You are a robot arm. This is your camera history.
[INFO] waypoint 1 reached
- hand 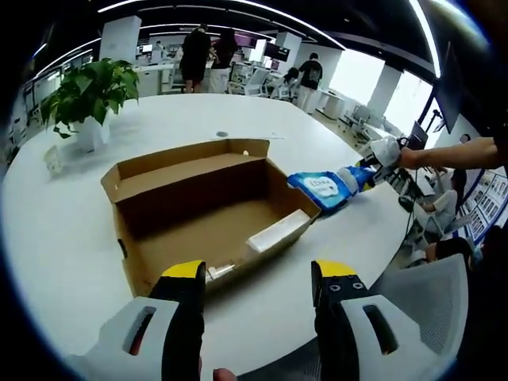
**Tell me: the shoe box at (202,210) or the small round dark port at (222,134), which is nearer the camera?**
the shoe box

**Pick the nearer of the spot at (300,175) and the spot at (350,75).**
the spot at (300,175)

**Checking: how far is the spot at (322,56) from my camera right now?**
438.8 cm

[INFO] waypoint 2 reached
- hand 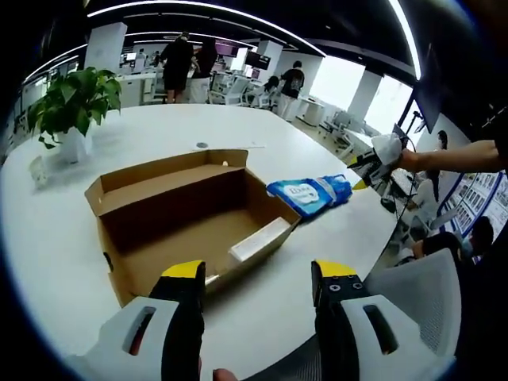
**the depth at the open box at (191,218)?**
30.8 cm

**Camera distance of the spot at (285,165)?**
59.6 cm

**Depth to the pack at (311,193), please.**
44.3 cm

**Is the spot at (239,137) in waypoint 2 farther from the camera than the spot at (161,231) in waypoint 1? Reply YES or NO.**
YES

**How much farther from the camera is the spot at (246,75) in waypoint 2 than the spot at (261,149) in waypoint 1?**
301.9 cm

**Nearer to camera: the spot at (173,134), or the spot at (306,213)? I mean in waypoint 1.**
the spot at (306,213)

